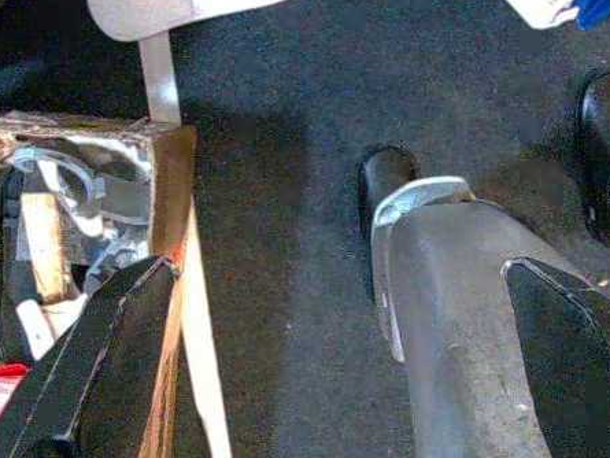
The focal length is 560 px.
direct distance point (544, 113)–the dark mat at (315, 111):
25.2 centimeters
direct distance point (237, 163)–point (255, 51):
12.3 centimeters
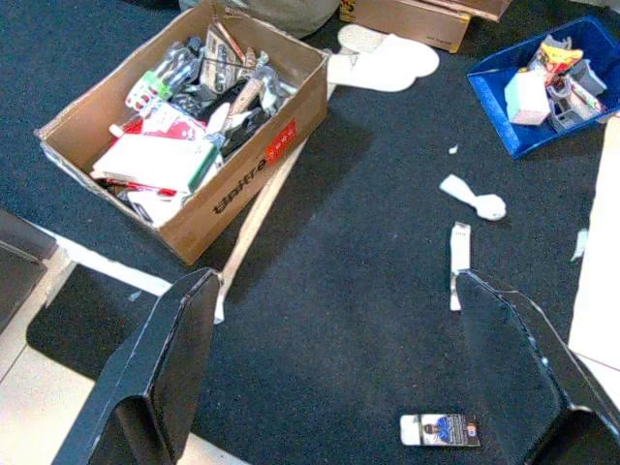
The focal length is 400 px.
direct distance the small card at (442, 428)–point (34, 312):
78.8 centimeters
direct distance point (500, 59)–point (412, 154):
32.9 centimeters
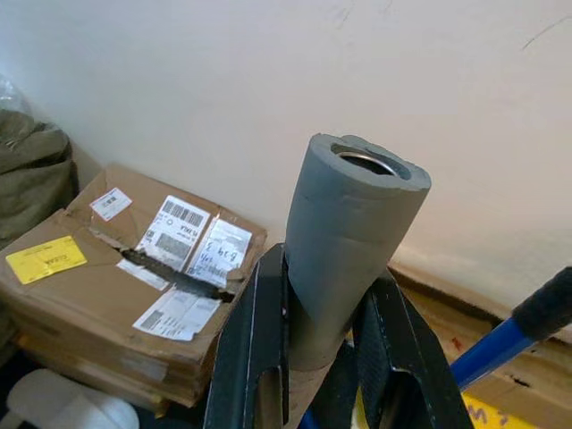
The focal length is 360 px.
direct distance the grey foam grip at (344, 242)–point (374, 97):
46.3 centimeters
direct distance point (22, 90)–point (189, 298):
49.8 centimeters
